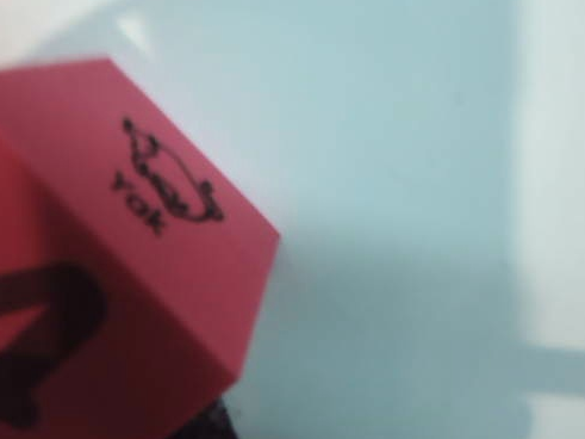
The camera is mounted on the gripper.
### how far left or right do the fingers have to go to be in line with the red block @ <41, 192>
Looks like 15 mm left.

